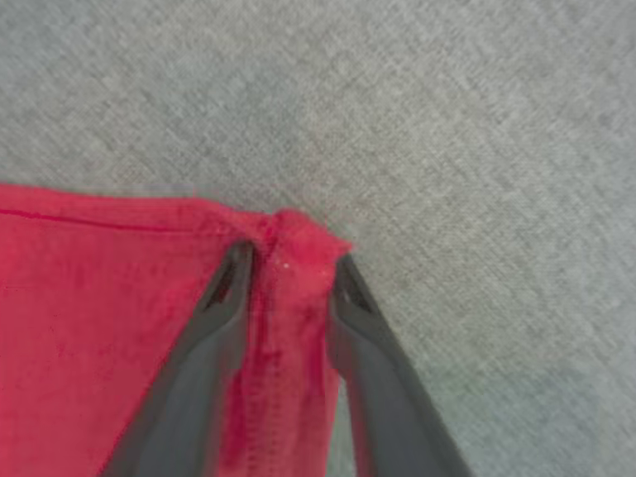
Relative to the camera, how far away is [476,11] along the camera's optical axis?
93mm

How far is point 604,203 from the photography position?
0.106 m

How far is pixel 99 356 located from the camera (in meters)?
0.091

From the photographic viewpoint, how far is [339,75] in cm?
9.1

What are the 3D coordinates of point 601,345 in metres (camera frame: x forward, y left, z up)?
(0.113, -0.073, -0.027)

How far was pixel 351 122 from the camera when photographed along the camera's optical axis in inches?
3.67

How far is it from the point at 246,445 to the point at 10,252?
7.2cm

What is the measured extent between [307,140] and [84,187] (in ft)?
0.174

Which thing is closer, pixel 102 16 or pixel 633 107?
pixel 102 16

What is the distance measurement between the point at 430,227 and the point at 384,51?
42 mm

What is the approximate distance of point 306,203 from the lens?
0.095 metres

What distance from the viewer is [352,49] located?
0.090 meters

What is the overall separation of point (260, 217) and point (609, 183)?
0.086 m

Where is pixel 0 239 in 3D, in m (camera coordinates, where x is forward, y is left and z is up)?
(0.083, 0.072, 0.000)

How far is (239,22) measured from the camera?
0.086 m

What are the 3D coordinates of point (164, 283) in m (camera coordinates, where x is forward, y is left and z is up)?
(0.090, 0.035, -0.011)

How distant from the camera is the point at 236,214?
3.62 inches

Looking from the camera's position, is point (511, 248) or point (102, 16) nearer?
point (102, 16)

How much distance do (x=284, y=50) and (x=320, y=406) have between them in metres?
0.083

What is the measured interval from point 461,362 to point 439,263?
2.7cm

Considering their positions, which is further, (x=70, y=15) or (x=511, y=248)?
(x=511, y=248)
